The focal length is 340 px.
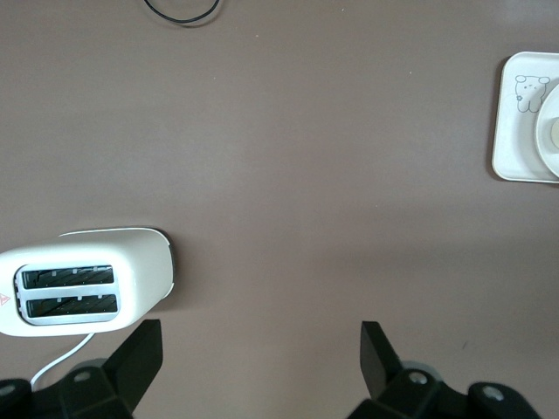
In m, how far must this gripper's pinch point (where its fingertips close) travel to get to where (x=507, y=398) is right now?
0.10

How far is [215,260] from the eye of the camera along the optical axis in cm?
62.0

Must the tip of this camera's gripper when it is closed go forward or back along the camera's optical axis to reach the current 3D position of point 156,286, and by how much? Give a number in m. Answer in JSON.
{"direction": "forward", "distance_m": 0.377}

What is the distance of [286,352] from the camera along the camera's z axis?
2.069ft

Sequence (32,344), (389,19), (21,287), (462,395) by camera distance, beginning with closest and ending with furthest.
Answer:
(462,395) → (21,287) → (389,19) → (32,344)

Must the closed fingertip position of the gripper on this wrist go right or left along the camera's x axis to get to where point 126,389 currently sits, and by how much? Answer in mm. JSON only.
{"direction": "left", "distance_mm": 46}

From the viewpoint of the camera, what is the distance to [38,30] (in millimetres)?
592

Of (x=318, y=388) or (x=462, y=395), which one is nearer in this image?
(x=462, y=395)

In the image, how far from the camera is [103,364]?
0.12 metres

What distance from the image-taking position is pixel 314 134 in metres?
0.60

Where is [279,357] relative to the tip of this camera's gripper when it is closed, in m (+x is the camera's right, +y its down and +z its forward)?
(0.004, 0.208, 0.467)

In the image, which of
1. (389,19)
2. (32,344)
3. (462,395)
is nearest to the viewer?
(462,395)

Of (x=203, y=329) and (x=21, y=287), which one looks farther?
(x=203, y=329)

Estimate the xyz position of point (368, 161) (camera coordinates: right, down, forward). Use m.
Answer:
(0.154, -0.094, 0.606)

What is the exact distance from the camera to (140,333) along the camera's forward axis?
0.14m

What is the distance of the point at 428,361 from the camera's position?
63.1 cm

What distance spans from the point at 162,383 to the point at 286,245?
1.164 ft

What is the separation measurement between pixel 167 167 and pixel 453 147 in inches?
20.32

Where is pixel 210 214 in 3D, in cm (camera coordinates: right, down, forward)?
(-13.1, 0.2, 61.4)

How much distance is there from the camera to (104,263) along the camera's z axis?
464 mm

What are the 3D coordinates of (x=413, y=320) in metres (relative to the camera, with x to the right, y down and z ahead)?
(0.244, 0.200, 0.626)

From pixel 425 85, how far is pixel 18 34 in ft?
2.37

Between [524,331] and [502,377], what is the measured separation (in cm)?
9.7

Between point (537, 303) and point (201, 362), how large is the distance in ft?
2.09

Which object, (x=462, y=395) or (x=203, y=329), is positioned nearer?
(x=462, y=395)

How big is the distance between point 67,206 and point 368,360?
0.64m

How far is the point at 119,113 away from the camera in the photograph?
1.973ft
